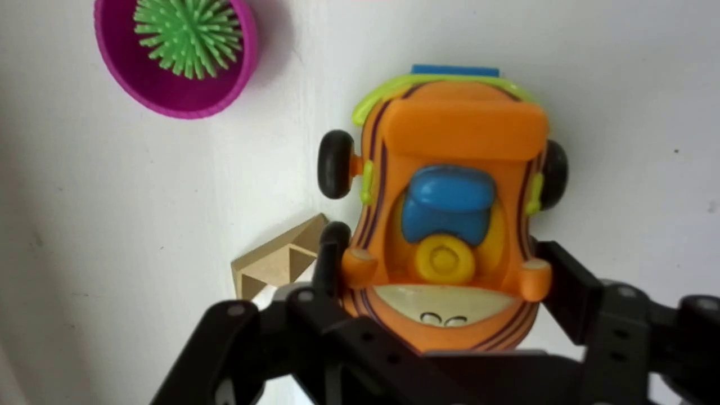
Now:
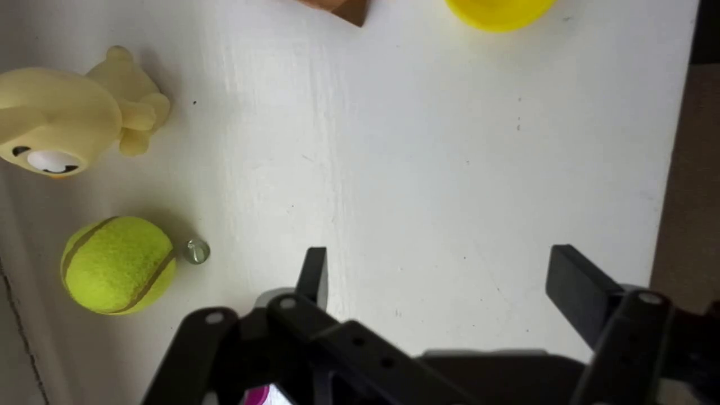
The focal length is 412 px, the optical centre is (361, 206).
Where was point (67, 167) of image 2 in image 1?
out of view
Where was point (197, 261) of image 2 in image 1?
out of view
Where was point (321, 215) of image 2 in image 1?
out of view
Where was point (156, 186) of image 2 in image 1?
out of view
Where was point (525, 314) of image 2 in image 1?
out of view
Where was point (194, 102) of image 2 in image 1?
out of view
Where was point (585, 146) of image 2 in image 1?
out of view
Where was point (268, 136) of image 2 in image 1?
out of view
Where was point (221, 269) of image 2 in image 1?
out of view
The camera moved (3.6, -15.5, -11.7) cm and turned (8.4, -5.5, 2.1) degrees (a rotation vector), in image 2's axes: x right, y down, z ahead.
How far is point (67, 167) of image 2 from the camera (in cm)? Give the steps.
Same point in image 1: out of view, so can't triangulate
Depth by eye ~ 19.8 cm
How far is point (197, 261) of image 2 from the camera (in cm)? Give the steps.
Same point in image 1: out of view, so can't triangulate
Depth by eye ~ 29.3 cm
